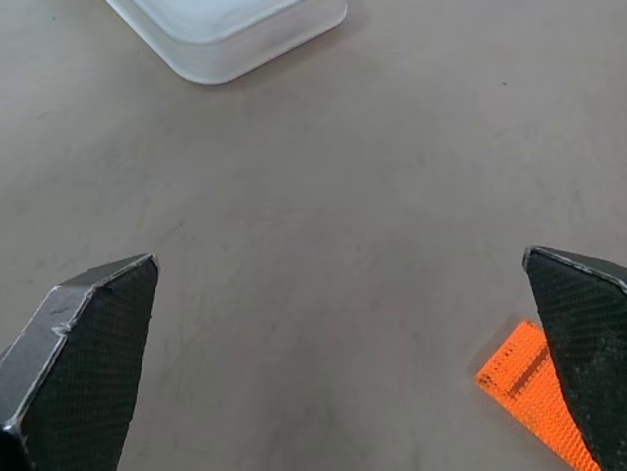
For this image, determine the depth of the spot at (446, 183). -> 6.8 inches
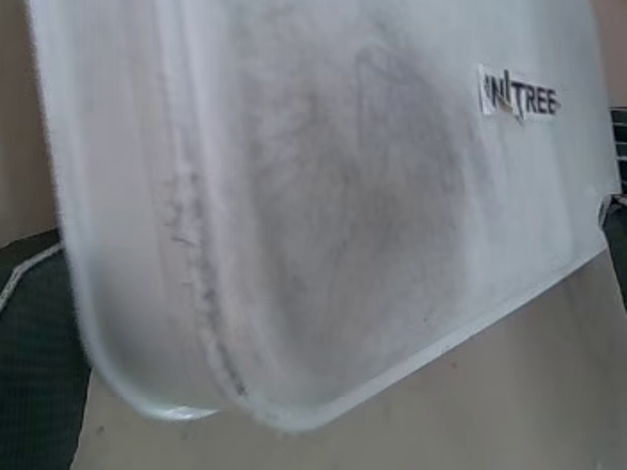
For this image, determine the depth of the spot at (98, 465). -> 3.8 inches
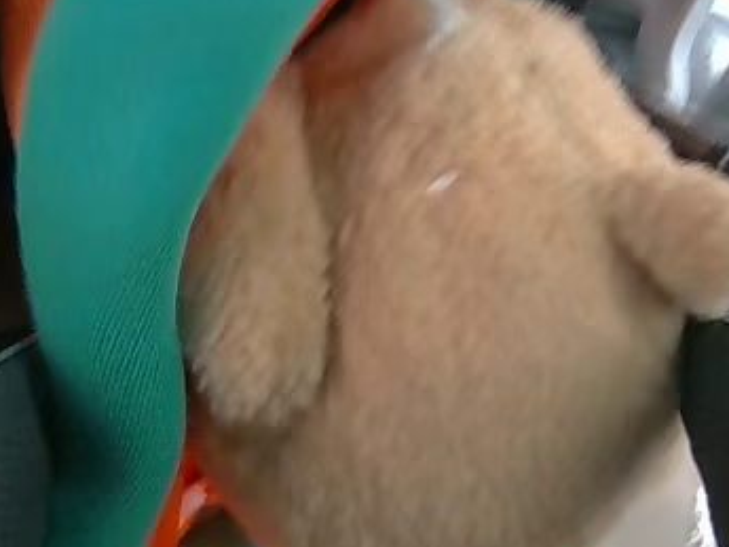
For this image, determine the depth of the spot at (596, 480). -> 3.7 inches
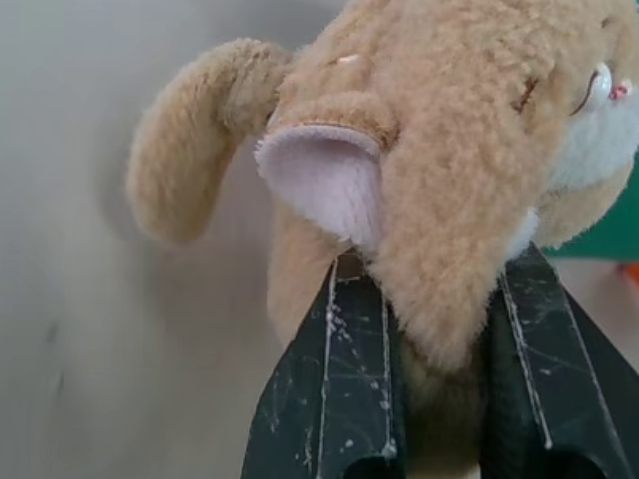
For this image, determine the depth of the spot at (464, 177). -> 2.7 inches
